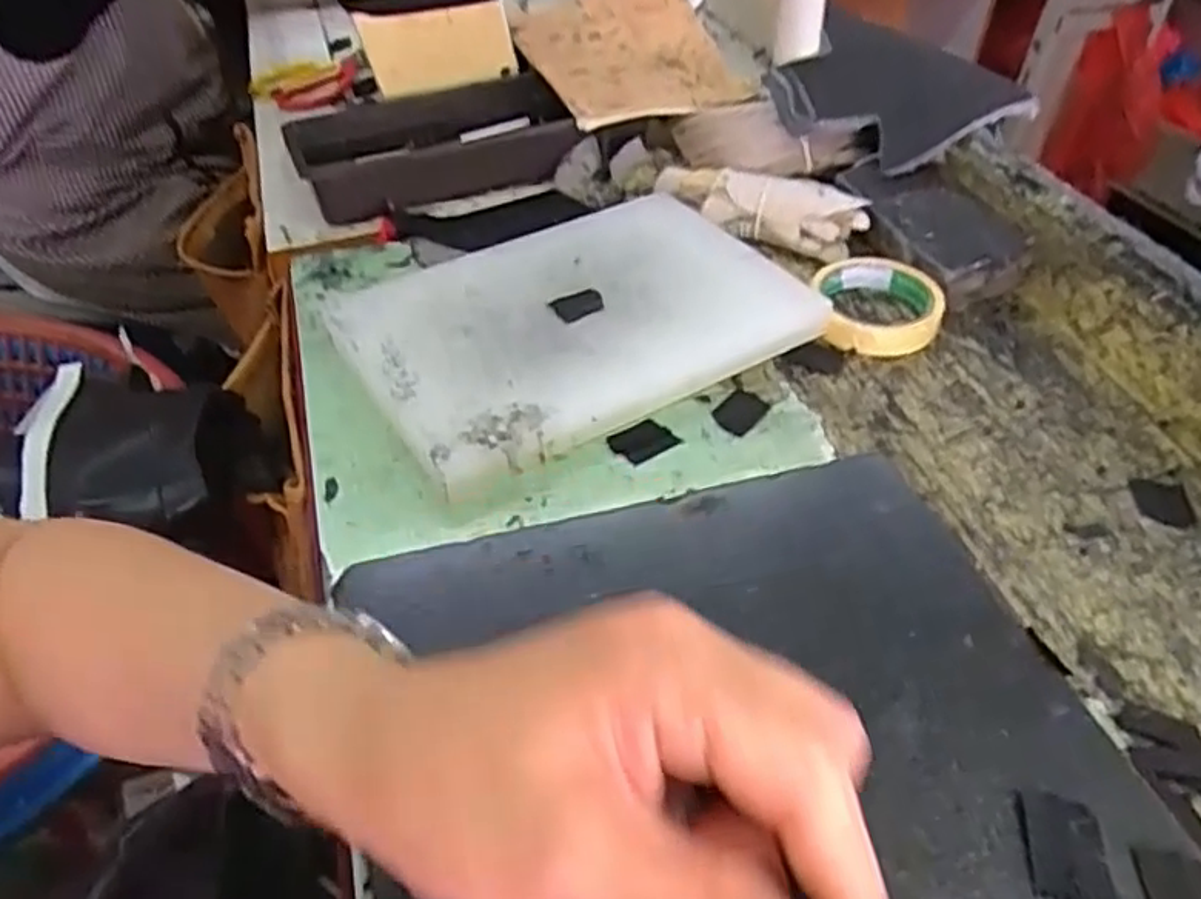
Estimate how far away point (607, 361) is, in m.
0.612
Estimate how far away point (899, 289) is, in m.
0.629
